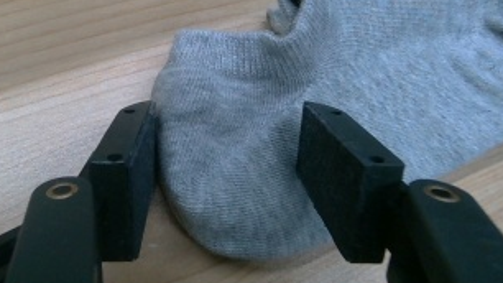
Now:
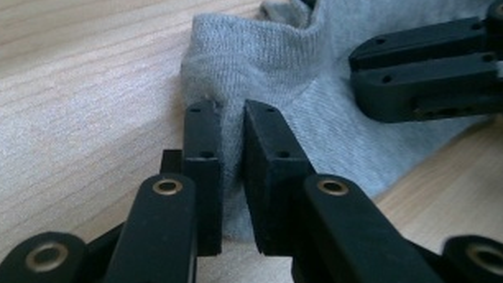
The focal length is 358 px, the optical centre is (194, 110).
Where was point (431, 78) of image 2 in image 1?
moved
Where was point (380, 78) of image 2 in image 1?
moved
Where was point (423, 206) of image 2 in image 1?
out of view
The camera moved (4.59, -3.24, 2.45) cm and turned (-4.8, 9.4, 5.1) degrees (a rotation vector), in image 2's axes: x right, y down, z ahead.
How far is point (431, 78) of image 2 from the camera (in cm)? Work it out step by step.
In image 1: it moved, so can't triangulate
Depth ~ 9.4 cm
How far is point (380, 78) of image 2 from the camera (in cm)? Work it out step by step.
In image 1: it moved, so can't triangulate
Depth ~ 10.1 cm
